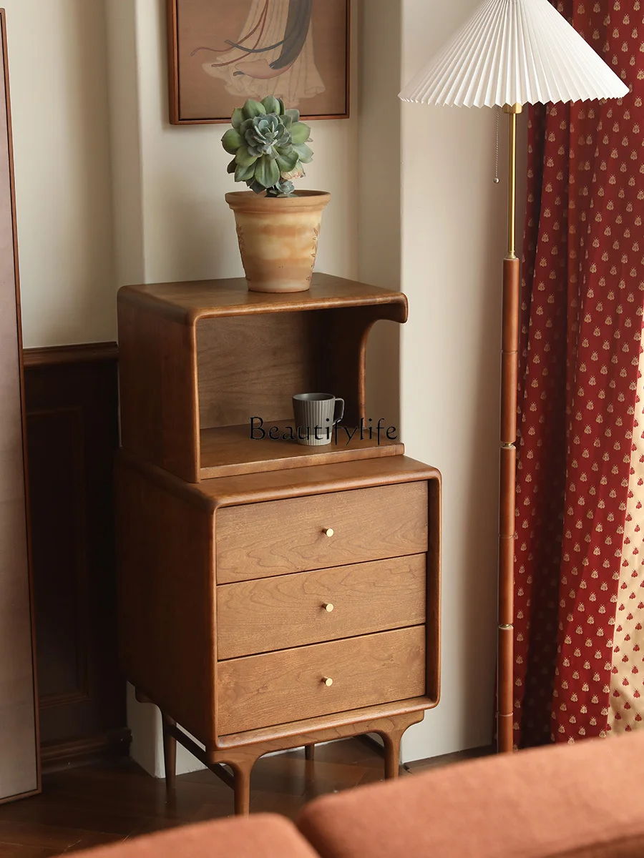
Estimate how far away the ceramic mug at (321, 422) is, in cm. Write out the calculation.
Opposite edges: (318, 392), (318, 446)
True size ≈ 11.3 cm
Size in pixels = 446 - 392 = 54 px
Focal length ≈ 1130 px
Distance from the camera = focal length × true size / size in pixels = 1130 × 11.3 / 54 = 236.5 cm
